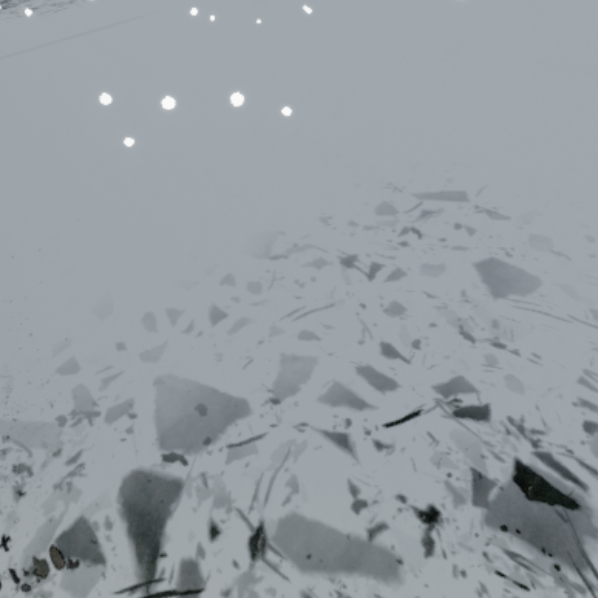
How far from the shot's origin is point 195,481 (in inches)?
116

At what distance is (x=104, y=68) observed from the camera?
26.6ft

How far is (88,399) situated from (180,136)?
387cm

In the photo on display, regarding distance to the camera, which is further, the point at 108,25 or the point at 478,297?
the point at 108,25

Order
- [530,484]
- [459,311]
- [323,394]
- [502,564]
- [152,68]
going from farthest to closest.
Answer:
1. [152,68]
2. [459,311]
3. [323,394]
4. [530,484]
5. [502,564]

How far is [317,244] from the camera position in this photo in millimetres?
4402

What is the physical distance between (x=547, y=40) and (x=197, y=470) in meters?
7.90

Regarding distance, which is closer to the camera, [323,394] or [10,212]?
[323,394]

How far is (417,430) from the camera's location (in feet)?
10.4

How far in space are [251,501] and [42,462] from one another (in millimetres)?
1323

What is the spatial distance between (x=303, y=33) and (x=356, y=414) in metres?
7.80

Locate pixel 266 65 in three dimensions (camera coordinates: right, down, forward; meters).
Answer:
(-0.54, -3.77, 7.61)

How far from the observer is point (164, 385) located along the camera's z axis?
11.1ft

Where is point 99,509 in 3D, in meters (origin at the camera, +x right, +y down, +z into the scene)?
(-1.15, 1.18, 2.81)

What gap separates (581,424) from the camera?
319cm

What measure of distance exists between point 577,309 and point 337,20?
7.57 meters

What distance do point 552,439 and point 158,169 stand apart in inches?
175

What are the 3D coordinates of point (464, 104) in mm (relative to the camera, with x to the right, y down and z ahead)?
(1984, -2410, 6197)

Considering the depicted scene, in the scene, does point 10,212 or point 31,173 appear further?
point 31,173

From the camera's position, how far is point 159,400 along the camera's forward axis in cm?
330

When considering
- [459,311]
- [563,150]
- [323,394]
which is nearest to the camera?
[323,394]

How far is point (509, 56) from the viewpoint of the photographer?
23.7 feet

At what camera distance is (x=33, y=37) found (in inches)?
393
